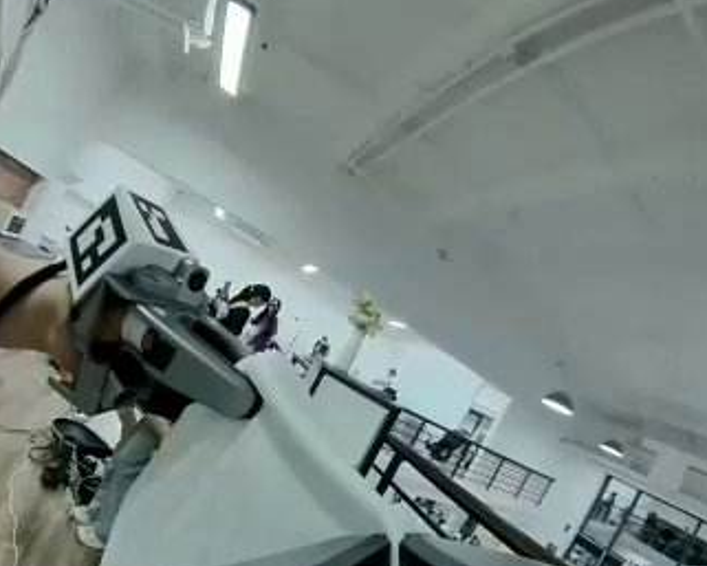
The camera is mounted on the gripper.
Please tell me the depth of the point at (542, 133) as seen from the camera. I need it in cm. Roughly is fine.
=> about 250 cm
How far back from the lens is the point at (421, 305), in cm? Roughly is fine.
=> about 487 cm
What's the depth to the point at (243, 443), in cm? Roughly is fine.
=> about 18 cm
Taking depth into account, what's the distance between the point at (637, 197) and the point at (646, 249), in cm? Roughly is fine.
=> about 72 cm
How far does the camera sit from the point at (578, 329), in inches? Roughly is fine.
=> about 174 in
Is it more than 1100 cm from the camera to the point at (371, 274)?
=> no
